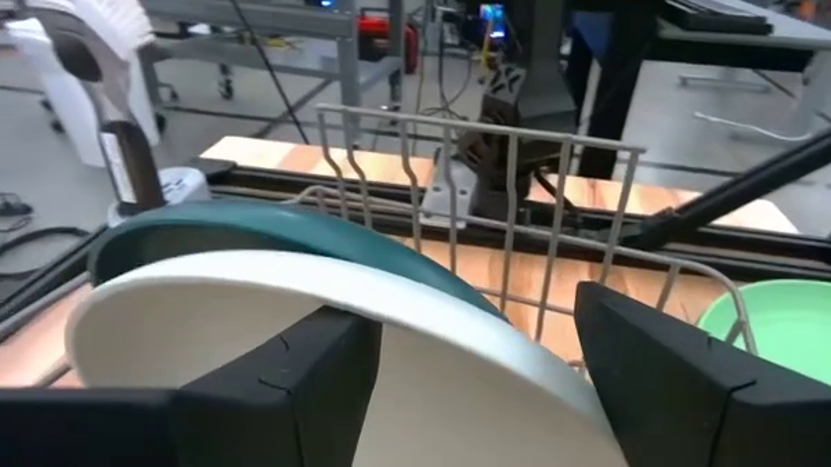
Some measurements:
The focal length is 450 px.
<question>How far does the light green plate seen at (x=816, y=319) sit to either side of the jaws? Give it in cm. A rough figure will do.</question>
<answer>That's 28 centimetres to the right.</answer>
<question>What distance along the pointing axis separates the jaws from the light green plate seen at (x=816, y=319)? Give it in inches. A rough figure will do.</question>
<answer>8 inches more.</answer>
